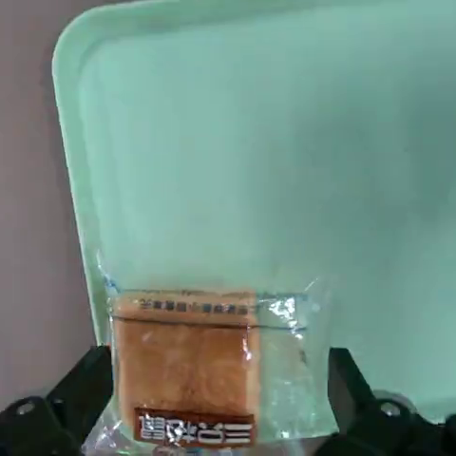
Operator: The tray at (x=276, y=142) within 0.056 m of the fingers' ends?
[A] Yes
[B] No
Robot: B
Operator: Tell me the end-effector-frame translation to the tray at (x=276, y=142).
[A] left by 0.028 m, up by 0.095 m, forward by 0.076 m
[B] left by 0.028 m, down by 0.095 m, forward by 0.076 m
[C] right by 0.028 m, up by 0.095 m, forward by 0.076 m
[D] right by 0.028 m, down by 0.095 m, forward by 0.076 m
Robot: C
